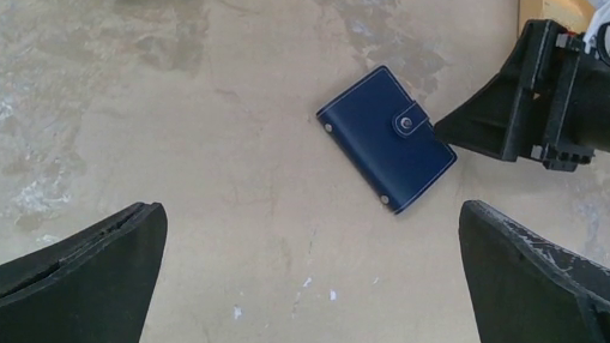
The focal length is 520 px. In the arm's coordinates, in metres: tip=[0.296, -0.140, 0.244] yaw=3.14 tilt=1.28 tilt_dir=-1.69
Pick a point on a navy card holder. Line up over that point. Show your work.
Navy card holder: at (373, 120)
Going straight down, the gripper lands at: (196, 296)
Offset right in the image ≈ 0.123 m
Offset up in the image ≈ 0.140 m
Image right, in the arm's axes = (cos(yaw), sin(yaw)) = (cos(3.14), sin(3.14)) = (-1.000, 0.002)
Image up, in the arm's axes = (-sin(yaw), cos(yaw)) = (-0.002, -1.000)
Move = offset right * image right + offset up * image up = 0.123 * (-1.000, 0.002) + 0.140 * (-0.002, -1.000) = (-0.123, -0.140) m
New position = tip + move = (0.296, -0.140) + (-0.123, -0.140) = (0.173, -0.280) m
Distance to move = sqrt((-0.123)^2 + (-0.140)^2) = 0.186 m
Lined up already (within 0.02 m)? 0.186 >= 0.02, so no
